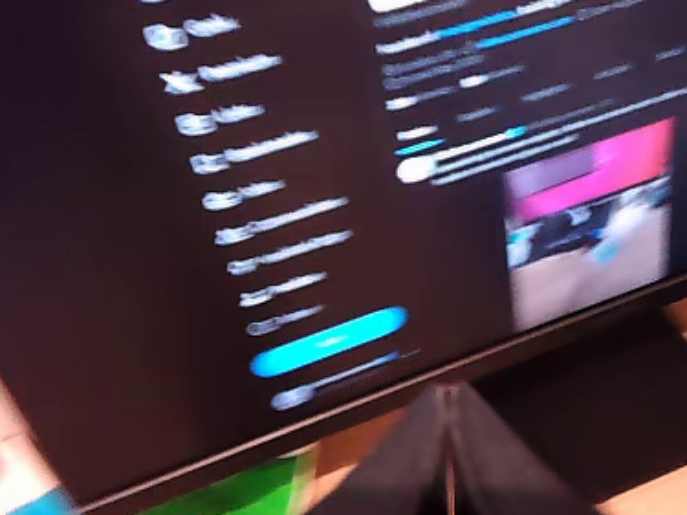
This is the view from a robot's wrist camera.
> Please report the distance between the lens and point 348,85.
30.0 cm
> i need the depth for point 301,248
33.5 cm
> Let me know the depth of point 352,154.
31.7 cm
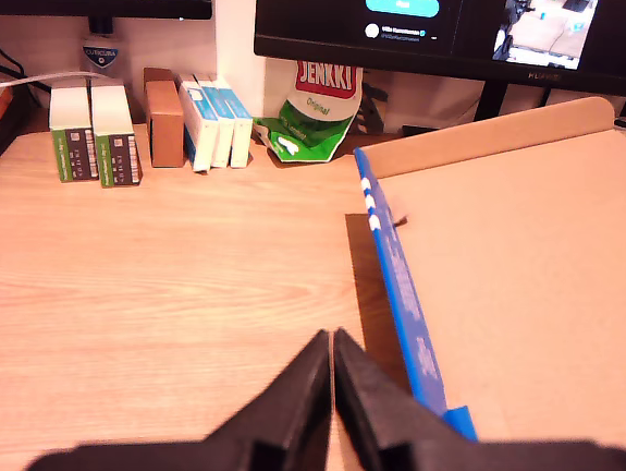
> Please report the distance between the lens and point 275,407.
9.0 cm
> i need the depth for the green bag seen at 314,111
56.0 cm
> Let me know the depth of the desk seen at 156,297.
32.3 cm
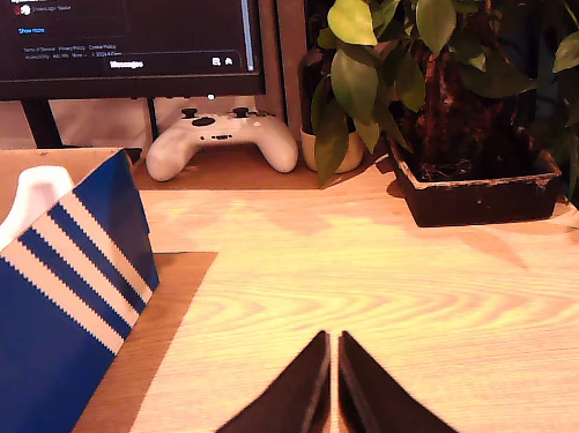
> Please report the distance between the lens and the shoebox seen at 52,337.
27.1 cm
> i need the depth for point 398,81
41.4 cm
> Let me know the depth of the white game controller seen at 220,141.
57.0 cm
